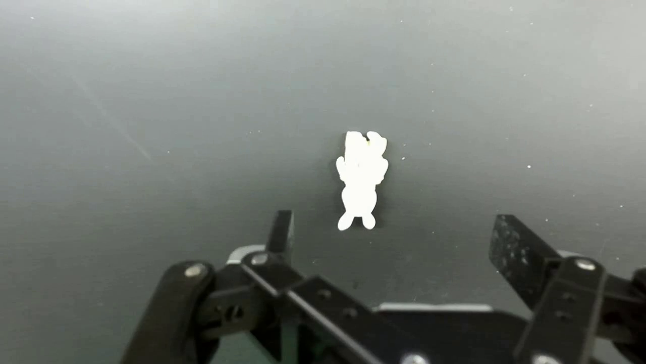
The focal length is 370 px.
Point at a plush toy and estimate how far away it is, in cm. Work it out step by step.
Location: (359, 176)
Endpoints: (361, 132), (364, 227)
Size in the image = sqrt((364 - 361)^2 + (227 - 132)^2) = 95 px
Actual size ≈ 9.8 cm
Distance = focal length * actual size / size in the image = 370 * 9.8 / 95 = 38.2 cm
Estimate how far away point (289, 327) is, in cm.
9.7
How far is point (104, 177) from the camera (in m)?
0.39
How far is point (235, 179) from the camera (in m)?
0.38
